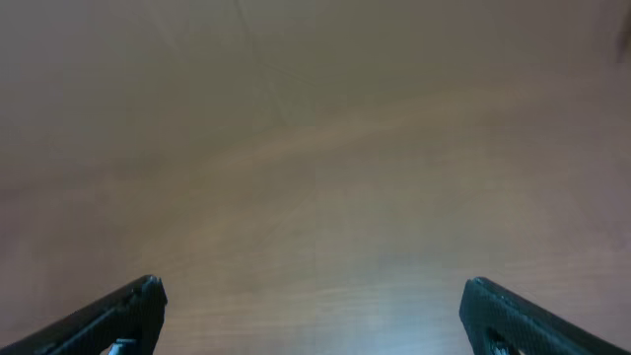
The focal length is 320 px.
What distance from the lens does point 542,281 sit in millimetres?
363

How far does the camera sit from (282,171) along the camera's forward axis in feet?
2.088

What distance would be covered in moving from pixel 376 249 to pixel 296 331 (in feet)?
0.499

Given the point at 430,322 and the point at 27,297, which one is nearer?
the point at 430,322

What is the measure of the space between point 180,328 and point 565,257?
49.9 cm

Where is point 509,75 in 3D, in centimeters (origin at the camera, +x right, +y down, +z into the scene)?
(39.3, -20.1, 63.4)

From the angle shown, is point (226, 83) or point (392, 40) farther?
point (226, 83)

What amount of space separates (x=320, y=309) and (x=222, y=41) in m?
0.477

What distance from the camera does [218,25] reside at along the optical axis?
555 mm

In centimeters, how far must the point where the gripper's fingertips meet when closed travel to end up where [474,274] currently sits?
36.6

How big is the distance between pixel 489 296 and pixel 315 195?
1.577 feet

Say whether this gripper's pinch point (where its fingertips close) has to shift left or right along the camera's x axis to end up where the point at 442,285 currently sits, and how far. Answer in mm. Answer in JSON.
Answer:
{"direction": "right", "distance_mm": 159}

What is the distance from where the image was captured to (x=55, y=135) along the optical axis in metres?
0.698

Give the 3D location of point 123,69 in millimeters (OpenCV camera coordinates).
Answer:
(-359, -203, 603)

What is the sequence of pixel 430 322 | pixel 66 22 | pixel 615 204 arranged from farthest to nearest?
pixel 66 22 > pixel 615 204 > pixel 430 322

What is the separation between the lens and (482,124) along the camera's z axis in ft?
1.922

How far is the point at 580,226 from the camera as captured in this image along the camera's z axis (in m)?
0.399

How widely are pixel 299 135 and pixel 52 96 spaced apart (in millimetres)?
502

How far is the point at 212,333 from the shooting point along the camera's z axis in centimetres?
42.1

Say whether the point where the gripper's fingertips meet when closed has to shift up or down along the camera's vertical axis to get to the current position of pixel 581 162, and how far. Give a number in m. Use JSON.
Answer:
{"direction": "up", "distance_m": 0.056}

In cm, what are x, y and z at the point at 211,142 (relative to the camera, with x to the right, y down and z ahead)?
(-22.8, -7.6, 72.1)

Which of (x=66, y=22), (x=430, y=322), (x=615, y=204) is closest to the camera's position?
(x=430, y=322)

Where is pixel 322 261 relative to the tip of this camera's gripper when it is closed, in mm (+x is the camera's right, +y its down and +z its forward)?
(15, 88, 365)

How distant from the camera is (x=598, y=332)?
317mm

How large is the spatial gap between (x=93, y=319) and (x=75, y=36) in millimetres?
679

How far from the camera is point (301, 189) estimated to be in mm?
583

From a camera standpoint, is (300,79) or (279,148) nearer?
(300,79)
